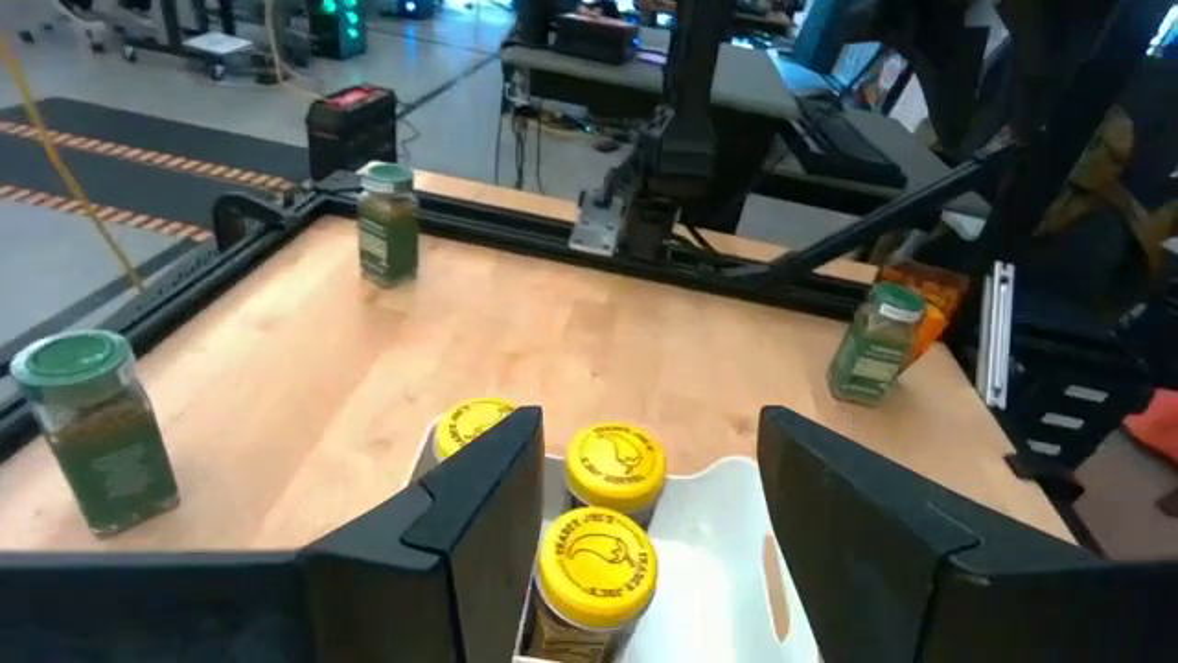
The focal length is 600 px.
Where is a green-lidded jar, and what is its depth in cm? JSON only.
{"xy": [76, 376], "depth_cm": 27.5}
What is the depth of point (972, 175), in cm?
57.6
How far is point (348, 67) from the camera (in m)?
4.122
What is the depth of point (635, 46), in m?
0.962
